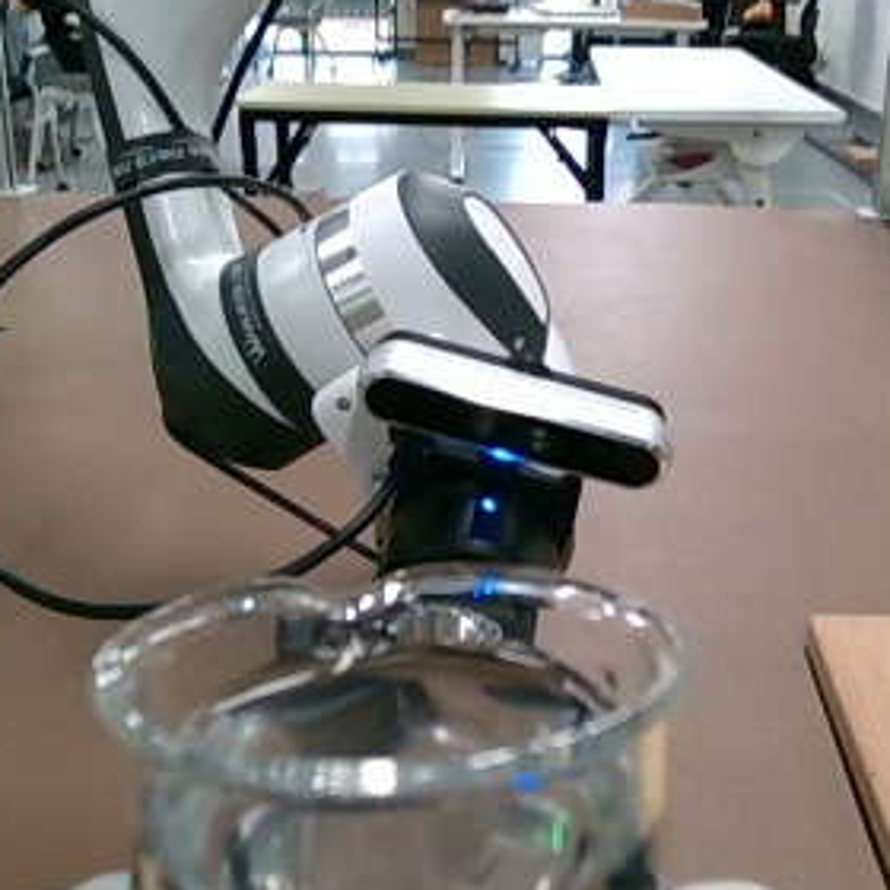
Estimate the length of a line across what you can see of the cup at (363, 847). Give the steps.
True span ≈ 4.2 cm
Edge pixels: (141, 847), (646, 847)
Span in the image = 646 - 141 = 505 px
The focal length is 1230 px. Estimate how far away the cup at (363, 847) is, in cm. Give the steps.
Depth = focal length × true span / span in the image = 1230 × 4.2 / 505 = 10.2 cm
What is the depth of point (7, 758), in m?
0.517
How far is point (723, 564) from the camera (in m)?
0.695
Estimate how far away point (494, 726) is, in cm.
12.1
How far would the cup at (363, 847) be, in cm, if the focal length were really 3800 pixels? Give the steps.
Depth = focal length × true span / span in the image = 3800 × 4.2 / 505 = 31.6 cm
